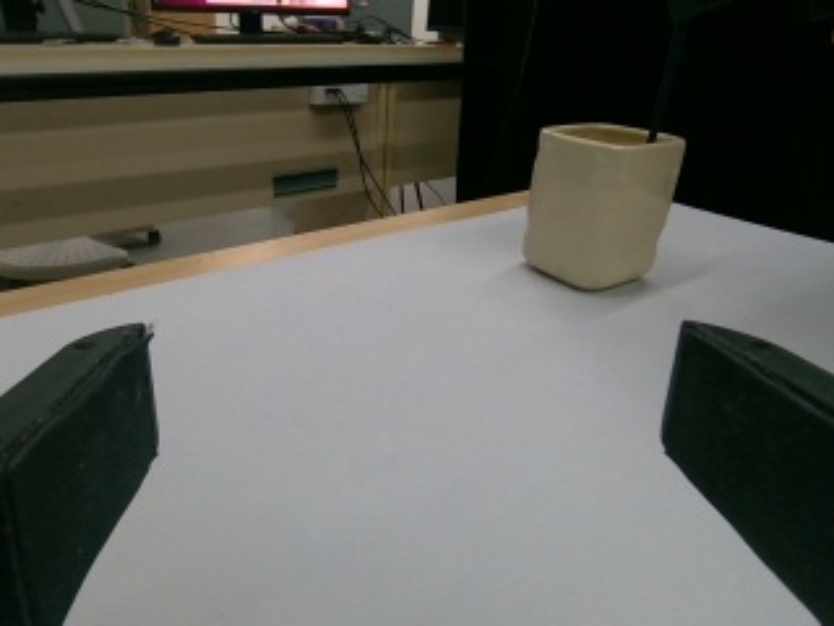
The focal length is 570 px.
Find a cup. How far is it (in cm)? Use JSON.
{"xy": [605, 176], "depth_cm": 37.7}
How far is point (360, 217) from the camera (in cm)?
178.5
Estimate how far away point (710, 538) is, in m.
0.219
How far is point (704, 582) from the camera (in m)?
0.201
